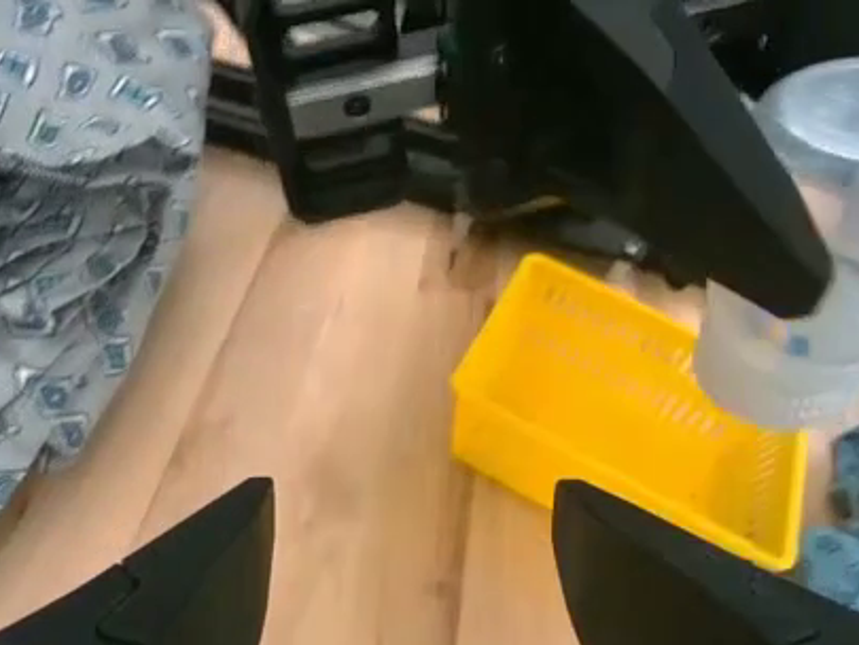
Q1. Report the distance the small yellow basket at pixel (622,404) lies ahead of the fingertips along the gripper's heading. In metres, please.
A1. 0.252

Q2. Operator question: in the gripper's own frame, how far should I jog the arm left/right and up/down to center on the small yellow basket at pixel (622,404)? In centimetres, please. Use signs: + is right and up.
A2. [13.1, -8.4]

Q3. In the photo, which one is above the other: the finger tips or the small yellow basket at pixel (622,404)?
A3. the small yellow basket at pixel (622,404)

